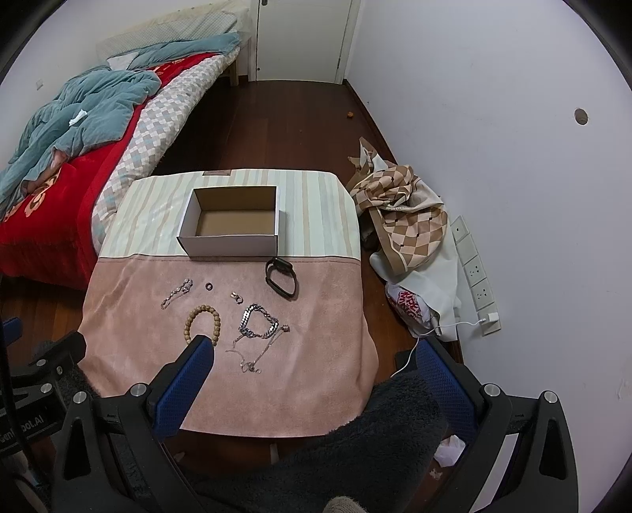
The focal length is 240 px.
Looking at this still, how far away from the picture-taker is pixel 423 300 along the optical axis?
724mm

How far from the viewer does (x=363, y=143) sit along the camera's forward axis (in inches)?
39.52

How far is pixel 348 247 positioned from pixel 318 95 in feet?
6.263

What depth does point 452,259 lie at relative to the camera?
810mm

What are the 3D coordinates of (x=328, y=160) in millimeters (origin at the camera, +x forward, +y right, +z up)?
(1288, 79, 613)

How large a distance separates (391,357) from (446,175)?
0.753m

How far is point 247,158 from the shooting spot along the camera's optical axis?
1221 millimetres

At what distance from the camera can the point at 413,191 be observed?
3.061 ft

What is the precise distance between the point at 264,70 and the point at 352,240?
2.274m

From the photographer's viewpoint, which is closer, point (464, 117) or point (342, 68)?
point (464, 117)

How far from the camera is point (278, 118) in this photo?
4.789 feet

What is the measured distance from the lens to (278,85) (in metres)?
1.784

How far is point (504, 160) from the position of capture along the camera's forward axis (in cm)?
52.6

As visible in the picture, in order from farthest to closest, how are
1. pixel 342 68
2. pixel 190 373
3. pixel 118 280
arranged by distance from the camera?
pixel 342 68 > pixel 118 280 > pixel 190 373

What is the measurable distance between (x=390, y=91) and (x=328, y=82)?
1.134 m

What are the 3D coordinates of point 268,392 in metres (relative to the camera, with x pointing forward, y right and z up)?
(0.342, -0.072, -0.194)

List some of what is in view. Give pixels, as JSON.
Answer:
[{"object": "bead bracelet", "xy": [203, 322]}, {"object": "white door", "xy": [304, 40]}]

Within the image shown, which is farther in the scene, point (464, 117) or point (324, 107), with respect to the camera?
point (324, 107)
